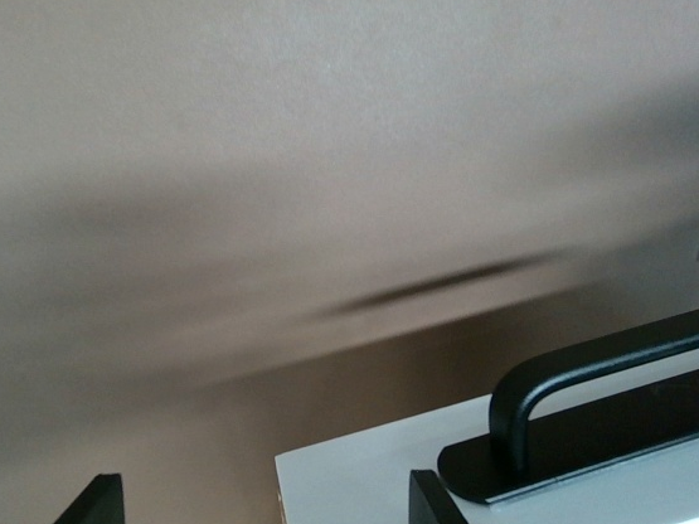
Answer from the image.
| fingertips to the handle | 12.0 cm. |
